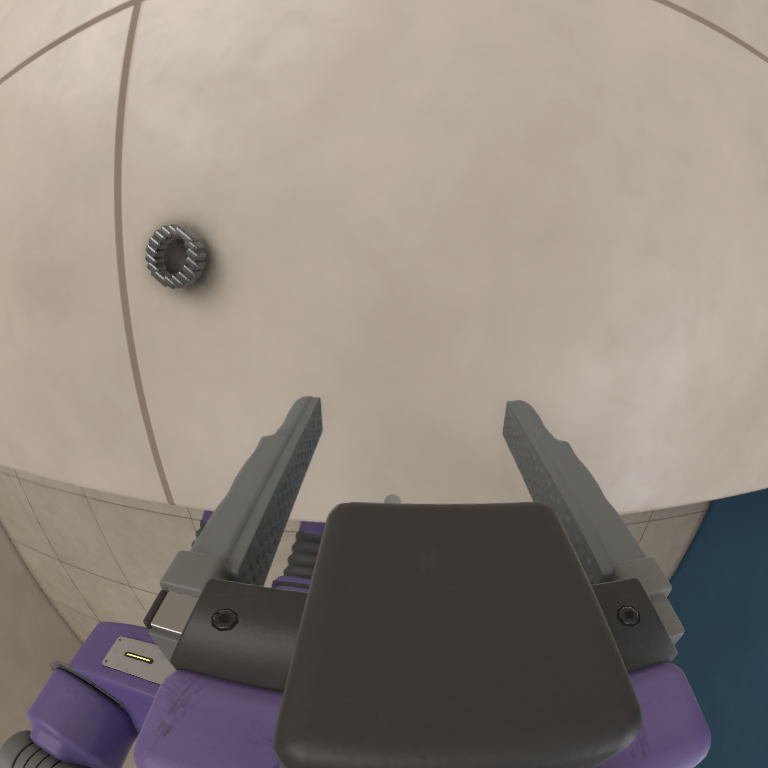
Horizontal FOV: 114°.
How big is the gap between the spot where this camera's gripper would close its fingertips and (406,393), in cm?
6.1

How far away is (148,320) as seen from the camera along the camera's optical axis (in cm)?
21.8

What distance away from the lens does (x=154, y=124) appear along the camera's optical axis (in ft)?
0.56

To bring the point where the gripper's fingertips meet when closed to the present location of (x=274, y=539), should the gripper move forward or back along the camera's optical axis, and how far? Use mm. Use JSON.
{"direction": "back", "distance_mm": 68}

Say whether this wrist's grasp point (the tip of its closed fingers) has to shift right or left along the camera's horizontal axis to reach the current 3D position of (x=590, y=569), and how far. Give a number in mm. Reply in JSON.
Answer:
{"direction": "right", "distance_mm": 36}

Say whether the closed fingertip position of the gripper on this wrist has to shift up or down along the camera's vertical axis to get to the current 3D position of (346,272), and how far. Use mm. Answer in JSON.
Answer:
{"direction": "up", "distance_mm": 75}

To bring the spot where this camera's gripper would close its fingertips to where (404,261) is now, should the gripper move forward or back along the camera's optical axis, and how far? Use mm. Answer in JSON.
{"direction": "forward", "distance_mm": 33}

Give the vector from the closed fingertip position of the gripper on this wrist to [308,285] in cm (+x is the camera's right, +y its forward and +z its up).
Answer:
(-5.5, 4.0, 6.9)

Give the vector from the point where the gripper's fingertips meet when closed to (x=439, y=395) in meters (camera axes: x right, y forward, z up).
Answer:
(0.020, 0.060, 0.007)

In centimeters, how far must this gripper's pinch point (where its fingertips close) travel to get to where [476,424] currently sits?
8.0

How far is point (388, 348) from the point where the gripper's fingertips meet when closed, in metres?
0.06

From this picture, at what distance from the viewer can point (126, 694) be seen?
27.3 cm

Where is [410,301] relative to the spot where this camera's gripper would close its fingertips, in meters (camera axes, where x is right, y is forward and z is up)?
(0.002, 0.041, 0.060)

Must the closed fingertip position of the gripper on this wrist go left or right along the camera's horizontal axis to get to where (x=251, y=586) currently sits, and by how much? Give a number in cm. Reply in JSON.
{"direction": "left", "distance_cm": 3.6}

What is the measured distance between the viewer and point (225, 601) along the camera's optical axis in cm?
5.4

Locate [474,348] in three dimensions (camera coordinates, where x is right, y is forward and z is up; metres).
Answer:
(0.052, 0.216, 0.020)

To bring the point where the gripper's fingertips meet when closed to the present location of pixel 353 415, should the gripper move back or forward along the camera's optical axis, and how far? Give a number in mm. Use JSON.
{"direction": "forward", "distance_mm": 67}

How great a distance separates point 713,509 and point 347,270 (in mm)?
1817

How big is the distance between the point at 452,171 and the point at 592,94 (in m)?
0.10

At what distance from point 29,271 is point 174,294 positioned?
156mm
